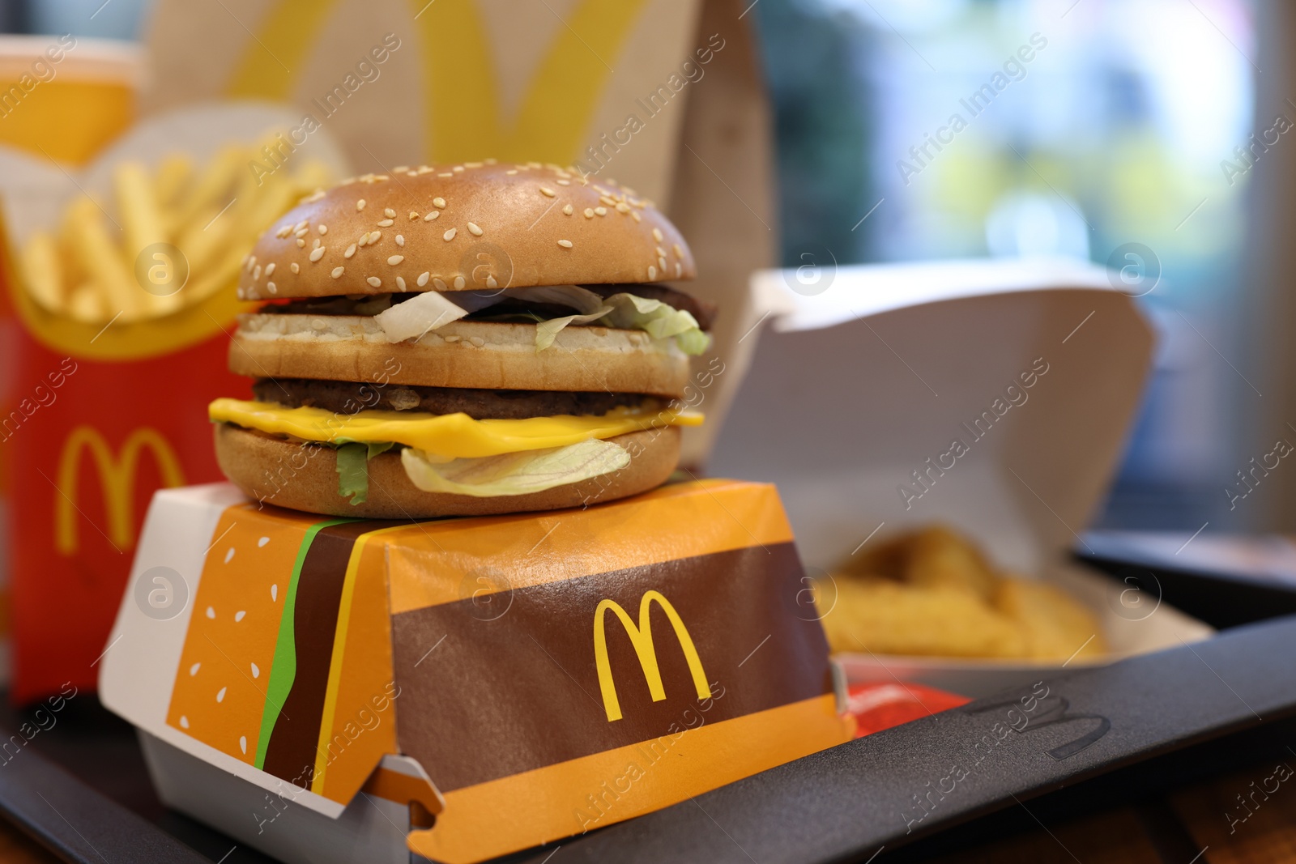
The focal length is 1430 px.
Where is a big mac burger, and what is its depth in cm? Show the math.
Pixel: (463, 345)
Opposite edges: (211, 407), (708, 310)
Span in the image = √((708 − 211)² + (407 − 310)²) = 506 px
True span ≈ 10.4 cm
Distance from the camera = focal length × true span ÷ span in the image = 1430 × 10.4 ÷ 506 = 29.4 cm
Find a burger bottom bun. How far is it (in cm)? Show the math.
Pixel: (410, 501)
Opposite edges: (223, 470), (662, 482)
Span in the image = √((662 − 223)² + (482 − 470)²) = 439 px
True span ≈ 9.1 cm
Distance from the camera = focal length × true span ÷ span in the image = 1430 × 9.1 ÷ 439 = 29.6 cm
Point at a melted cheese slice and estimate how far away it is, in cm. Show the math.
Pixel: (441, 427)
Opposite edges: (207, 414), (697, 423)
Span in the image = √((697 − 207)² + (423 − 414)²) = 490 px
True span ≈ 9.9 cm
Distance from the camera = focal length × true span ÷ span in the image = 1430 × 9.9 ÷ 490 = 28.9 cm
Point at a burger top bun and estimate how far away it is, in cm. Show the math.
Pixel: (464, 235)
Opposite edges: (250, 254), (674, 227)
Span in the image = √((674 − 250)² + (254 − 227)²) = 425 px
True span ≈ 8.7 cm
Distance from the camera = focal length × true span ÷ span in the image = 1430 × 8.7 ÷ 425 = 29.3 cm
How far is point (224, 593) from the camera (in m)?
0.30
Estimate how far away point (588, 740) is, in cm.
27.8
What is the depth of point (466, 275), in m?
0.28
